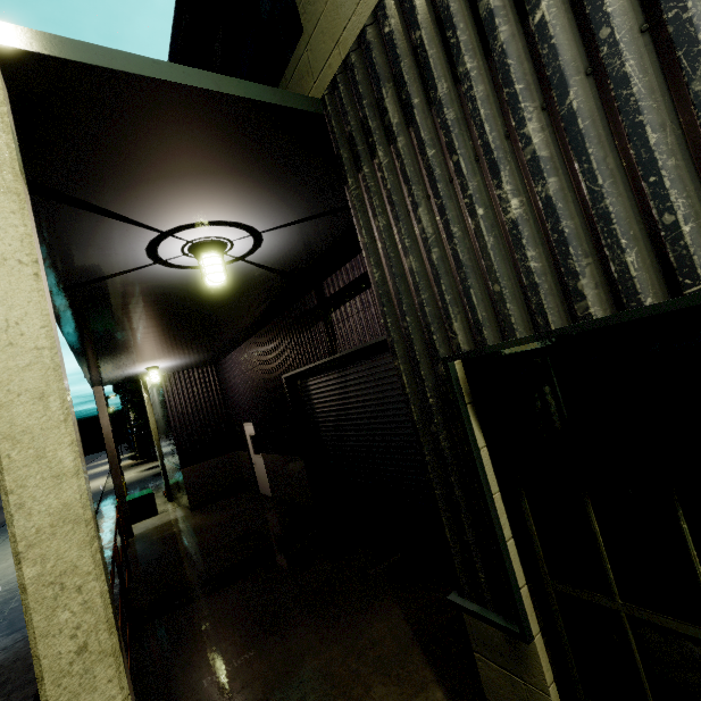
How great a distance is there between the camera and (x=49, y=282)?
3.89 meters

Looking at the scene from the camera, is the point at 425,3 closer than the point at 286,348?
Yes

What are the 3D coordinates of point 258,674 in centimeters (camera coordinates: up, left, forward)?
(-378, 108, 424)

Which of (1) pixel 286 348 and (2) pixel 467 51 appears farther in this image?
(1) pixel 286 348

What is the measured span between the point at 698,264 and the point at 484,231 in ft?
2.59

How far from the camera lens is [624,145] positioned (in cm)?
124

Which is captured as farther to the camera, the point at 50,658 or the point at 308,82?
the point at 308,82

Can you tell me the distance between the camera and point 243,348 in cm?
1104

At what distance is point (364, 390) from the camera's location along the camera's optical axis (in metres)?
6.76

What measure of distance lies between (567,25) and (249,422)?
1170cm

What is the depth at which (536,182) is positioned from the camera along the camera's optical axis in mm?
1491

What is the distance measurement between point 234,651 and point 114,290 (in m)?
4.92

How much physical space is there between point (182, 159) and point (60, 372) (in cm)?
182

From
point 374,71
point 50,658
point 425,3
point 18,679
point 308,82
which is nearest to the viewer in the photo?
point 50,658

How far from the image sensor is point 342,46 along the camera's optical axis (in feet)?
7.47

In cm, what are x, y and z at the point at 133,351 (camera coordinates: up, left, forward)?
(-2, 489, 815)

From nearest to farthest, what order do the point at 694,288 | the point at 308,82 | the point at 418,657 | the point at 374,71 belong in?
the point at 694,288 < the point at 374,71 < the point at 308,82 < the point at 418,657

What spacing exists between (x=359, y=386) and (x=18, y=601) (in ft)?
33.9

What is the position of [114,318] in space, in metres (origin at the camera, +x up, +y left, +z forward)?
(0.50, 3.66, 5.61)

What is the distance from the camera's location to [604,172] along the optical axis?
1299 mm

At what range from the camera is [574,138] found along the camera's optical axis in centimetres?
136

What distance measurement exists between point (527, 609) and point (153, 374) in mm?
11113

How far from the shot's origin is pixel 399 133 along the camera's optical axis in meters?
2.03
